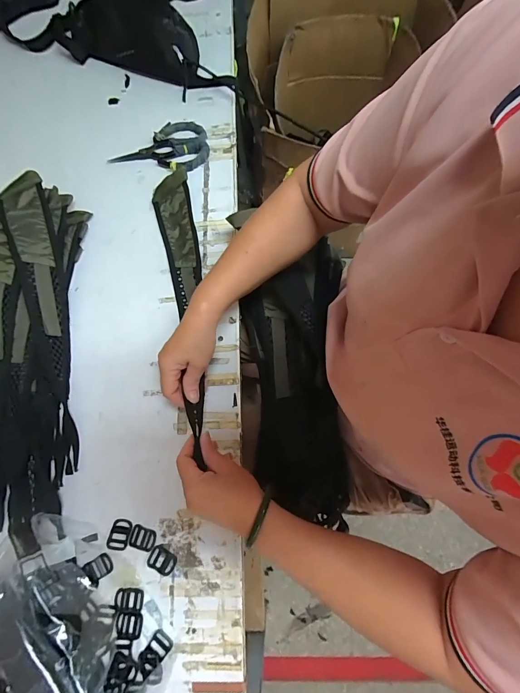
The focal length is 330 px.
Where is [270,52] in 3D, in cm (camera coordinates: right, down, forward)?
(3.6, -104.7, 117.1)

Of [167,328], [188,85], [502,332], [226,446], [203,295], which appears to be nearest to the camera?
[502,332]

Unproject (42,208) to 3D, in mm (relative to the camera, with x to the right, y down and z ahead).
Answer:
(-360, -229, 544)

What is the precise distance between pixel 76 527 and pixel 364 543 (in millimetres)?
372

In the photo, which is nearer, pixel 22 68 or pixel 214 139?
pixel 214 139

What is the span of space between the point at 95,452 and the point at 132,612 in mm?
205

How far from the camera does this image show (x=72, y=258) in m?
0.55

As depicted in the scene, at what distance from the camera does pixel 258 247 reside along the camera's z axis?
0.40m

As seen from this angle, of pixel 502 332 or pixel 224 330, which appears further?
pixel 224 330

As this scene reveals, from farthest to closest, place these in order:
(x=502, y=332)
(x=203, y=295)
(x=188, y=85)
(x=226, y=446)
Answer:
(x=188, y=85) > (x=226, y=446) > (x=203, y=295) > (x=502, y=332)

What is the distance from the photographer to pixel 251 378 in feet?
3.33

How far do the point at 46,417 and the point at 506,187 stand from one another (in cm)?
56.4

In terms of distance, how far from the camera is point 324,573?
303 millimetres

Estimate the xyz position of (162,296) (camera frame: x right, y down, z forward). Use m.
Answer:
(-0.160, -0.081, 0.536)

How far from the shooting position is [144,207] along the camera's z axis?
1.919 feet

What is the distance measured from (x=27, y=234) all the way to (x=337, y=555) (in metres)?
0.62

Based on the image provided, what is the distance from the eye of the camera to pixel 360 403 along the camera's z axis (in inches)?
13.47

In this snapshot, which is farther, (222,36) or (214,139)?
(222,36)

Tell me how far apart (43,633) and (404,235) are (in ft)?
1.88

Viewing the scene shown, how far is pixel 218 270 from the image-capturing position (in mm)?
410

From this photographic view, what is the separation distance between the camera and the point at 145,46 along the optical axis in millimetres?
624

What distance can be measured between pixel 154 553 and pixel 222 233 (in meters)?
0.49

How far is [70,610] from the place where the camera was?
0.40m
